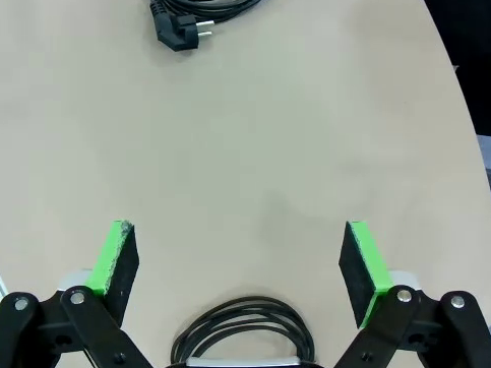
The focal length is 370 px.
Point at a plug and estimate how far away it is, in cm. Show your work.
Pixel: (177, 32)
Edge pixels: (170, 48), (182, 15)
Apparent size = √((182 - 170)² + (48 - 15)²) = 35 px
Actual size ≈ 3.4 cm
Depth = focal length × actual size / apparent size = 370 × 3.4 / 35 = 35.9 cm
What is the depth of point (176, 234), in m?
0.359
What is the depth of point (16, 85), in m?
0.346
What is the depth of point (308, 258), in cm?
37.3
